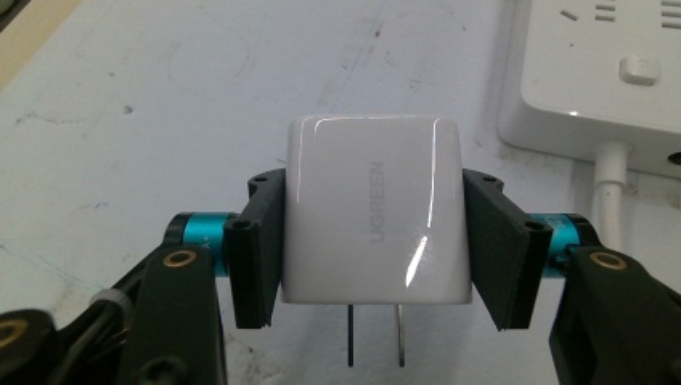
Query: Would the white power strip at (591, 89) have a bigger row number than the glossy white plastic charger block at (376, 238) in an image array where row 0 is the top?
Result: no
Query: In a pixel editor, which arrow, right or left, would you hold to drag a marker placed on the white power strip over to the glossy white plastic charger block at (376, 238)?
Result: left
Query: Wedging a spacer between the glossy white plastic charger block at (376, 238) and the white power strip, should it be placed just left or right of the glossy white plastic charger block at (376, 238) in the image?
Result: right
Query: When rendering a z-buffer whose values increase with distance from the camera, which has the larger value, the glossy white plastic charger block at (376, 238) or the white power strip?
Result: the white power strip
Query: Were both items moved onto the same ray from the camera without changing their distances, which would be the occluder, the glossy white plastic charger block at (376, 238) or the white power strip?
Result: the glossy white plastic charger block
